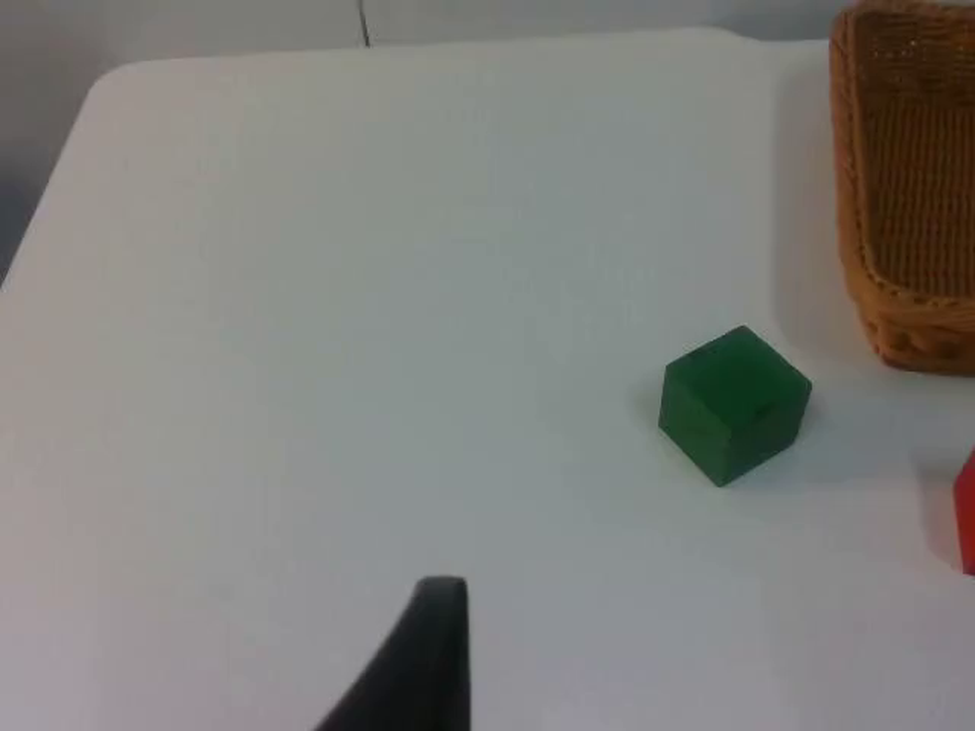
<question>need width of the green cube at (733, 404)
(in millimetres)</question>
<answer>66 millimetres</answer>
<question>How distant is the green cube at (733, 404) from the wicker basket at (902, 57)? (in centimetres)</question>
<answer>34.0 centimetres</answer>
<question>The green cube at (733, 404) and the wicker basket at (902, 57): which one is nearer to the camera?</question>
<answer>the green cube</answer>
